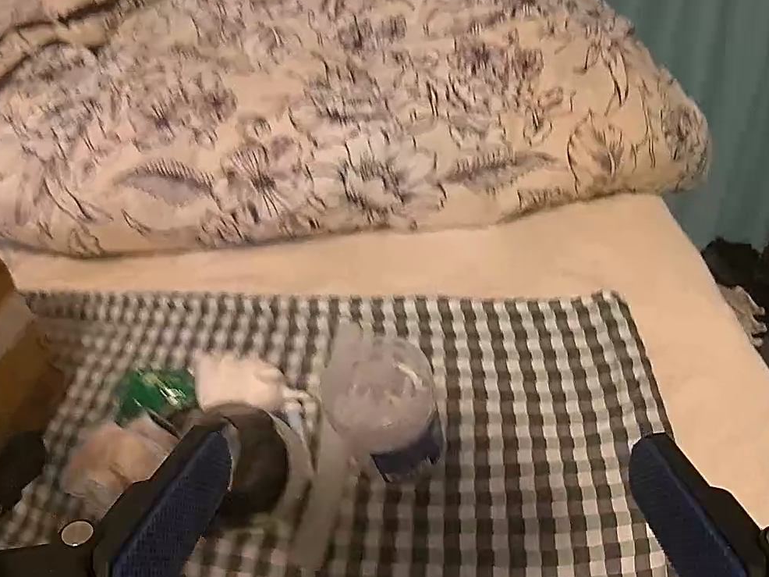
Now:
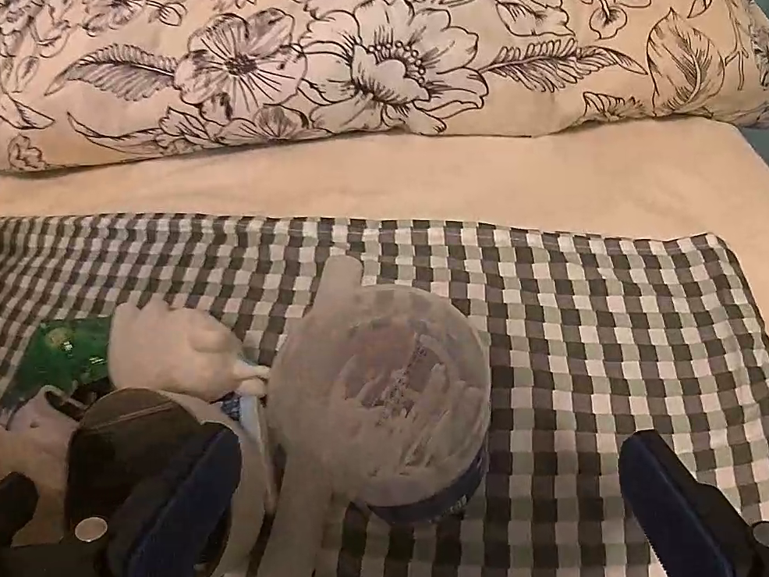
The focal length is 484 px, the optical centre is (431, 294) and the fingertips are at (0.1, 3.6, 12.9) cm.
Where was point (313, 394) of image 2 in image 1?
[333, 406]
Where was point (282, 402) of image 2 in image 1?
[314, 412]
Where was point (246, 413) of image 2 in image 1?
[293, 420]
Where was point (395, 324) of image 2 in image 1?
[382, 355]
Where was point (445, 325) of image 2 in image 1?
[417, 363]
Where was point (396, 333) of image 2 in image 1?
[383, 359]
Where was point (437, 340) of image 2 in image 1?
[412, 370]
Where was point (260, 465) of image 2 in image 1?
[303, 451]
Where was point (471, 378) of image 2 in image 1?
[433, 394]
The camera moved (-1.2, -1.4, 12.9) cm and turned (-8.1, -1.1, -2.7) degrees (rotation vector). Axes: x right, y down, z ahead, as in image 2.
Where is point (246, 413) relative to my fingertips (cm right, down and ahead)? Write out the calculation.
Same point in image 1: (293, 420)
Lens distortion: significant, but it mostly cancels in the depth
With the camera's turn undone = (293, 420) rotated by (8.1, 1.1, 2.7) degrees = (302, 342)
Parallax in y = 342 - 413 = -71 px
Pixels from centre = 342 - 294 = 48 px
Depth = (focal length × move down - pixels from centre × move ahead) / parallax = (484 × (-1.4) - 48 × 12.9) / (-71) = (-677.6 - 619.2) / (-71) = -1296.8 / (-71) = 18.3 cm
Right of the camera ≈ -7.6 cm
Down from the camera ≈ 4.9 cm
Offset = (right, down, depth) - fingertips = (-7.6, 4.9, 18.3) - (0.1, 3.6, 12.9) = (-7.7, 1.3, 5.4) cm
Would the fingertips close on that exact spot? no
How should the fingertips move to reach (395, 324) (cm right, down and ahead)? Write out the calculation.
Same point in image 1: (382, 355)
Lens distortion: small
With the camera's turn undone = (382, 355) rotated by (8.1, 1.1, 2.7) degrees = (391, 284)
Parallax in y = 284 - 324 = -40 px
Pixels from centre = 284 - 294 = -10 px
Depth = (focal length × move down - pixels from centre × move ahead) / parallax = (484 × (-1.4) - (-10) × 12.9) / (-40) = (-677.6 - (-129)) / (-40) = -548.6 / (-40) = 13.7 cm
Right of the camera = (x - centre x) × depth / focal length = (395 - 431) × 13.7 / 484 = -1.0 cm
Down from the camera = (y - centre y) × depth / focal length = (324 - 294) × 13.7 / 484 = 0.8 cm
Offset = (right, down, depth) - fingertips = (-1.0, 0.8, 13.7) - (0.1, 3.6, 12.9) = (-1.1, -2.8, 0.8) cm
Would the fingertips close on that exact spot? no
